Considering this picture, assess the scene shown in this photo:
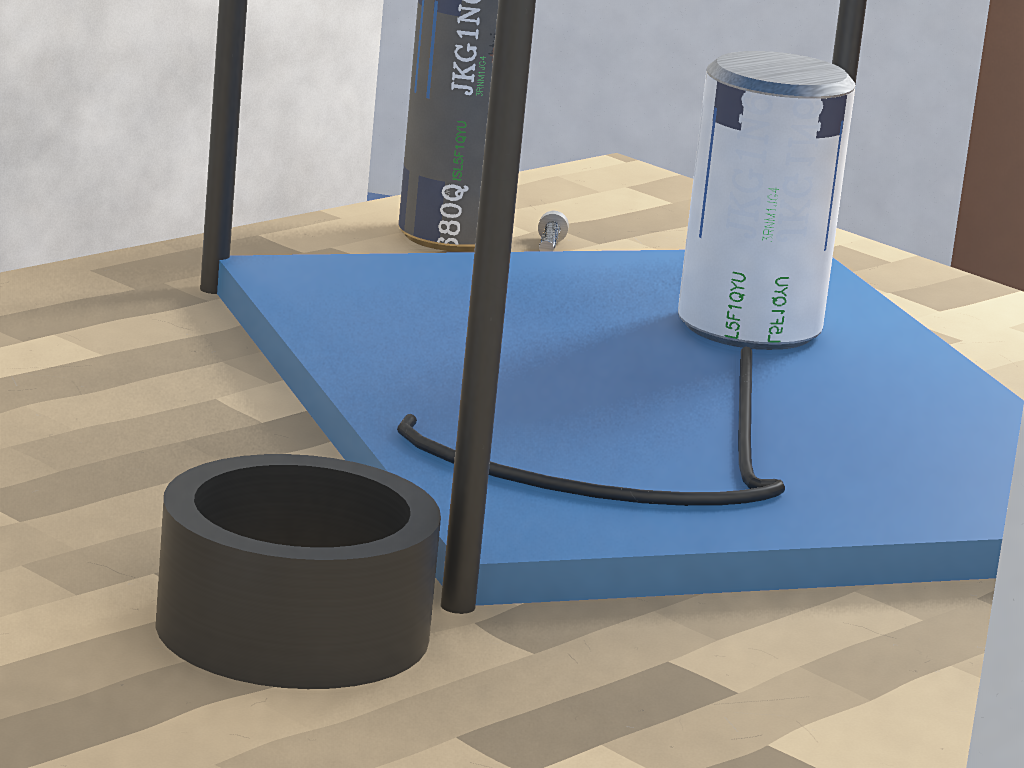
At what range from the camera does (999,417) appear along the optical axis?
138.2 centimetres

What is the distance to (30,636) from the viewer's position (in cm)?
111.8

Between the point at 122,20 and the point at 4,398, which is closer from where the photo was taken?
the point at 4,398

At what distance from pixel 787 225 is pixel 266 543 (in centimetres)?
40.0

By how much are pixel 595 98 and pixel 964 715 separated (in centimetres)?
316.9

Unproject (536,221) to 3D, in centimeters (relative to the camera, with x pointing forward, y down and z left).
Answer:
(164.9, -8.3, -1.3)

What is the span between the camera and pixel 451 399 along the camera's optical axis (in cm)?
133.7

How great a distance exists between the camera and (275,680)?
1.098 m

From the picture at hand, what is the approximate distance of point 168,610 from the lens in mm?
1117

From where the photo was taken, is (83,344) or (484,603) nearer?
(484,603)

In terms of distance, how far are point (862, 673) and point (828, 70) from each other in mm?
364

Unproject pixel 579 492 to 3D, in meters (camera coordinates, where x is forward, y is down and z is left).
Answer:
(1.246, 0.042, -0.026)

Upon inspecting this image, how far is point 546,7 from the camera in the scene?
166.77 inches

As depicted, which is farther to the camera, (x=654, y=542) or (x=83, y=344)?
(x=83, y=344)

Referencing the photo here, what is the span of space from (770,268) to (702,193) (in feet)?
0.149

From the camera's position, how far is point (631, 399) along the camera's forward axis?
1.358 metres

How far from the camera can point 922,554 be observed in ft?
4.062
